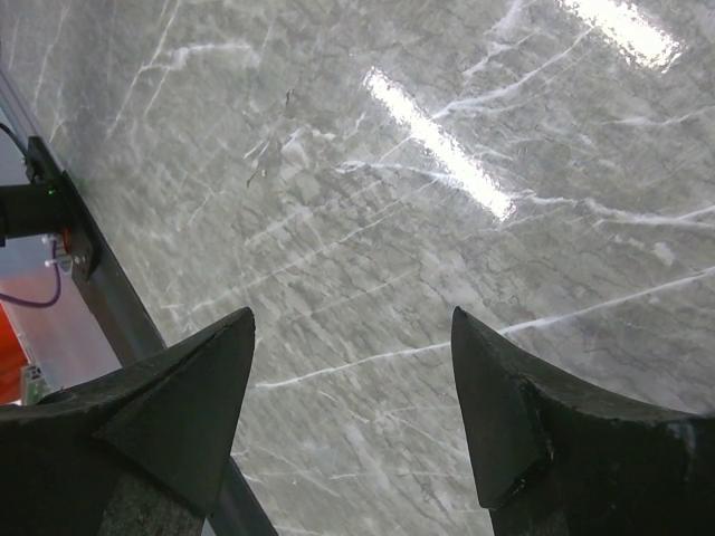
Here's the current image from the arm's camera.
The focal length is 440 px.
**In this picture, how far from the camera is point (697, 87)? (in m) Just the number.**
0.146

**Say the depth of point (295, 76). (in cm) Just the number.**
25.9

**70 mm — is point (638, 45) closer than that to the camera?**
No

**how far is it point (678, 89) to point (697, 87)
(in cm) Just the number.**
0.5

